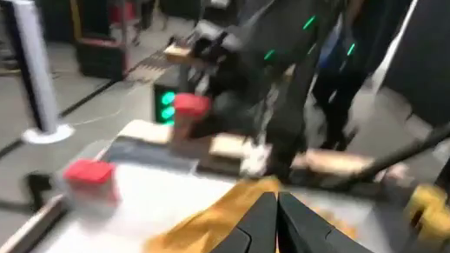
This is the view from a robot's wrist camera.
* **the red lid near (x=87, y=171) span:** 0.070 m
